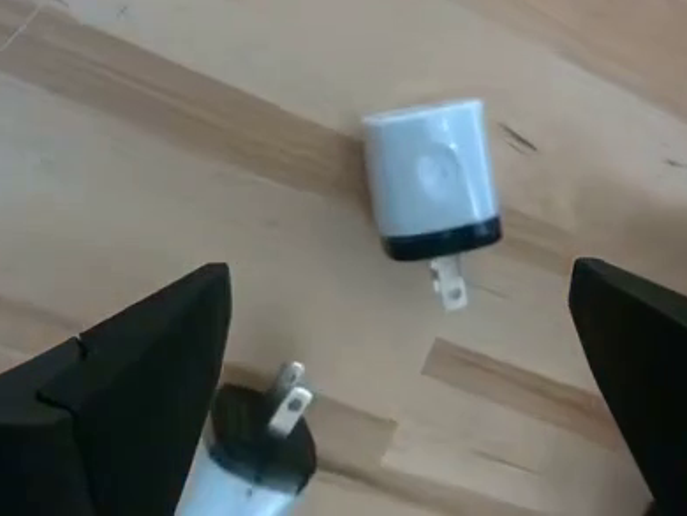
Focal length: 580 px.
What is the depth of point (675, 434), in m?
0.08
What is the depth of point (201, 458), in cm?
13.6
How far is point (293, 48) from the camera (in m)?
0.15
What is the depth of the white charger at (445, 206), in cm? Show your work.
Real span: about 3.1 cm
Opposite edges: (374, 217), (496, 199)
Apparent span = sqrt((496 - 374)^2 + (217 - 199)^2) = 123 px
Depth = focal length * real span / apparent span = 580 * 3.1 / 123 = 14.6 cm
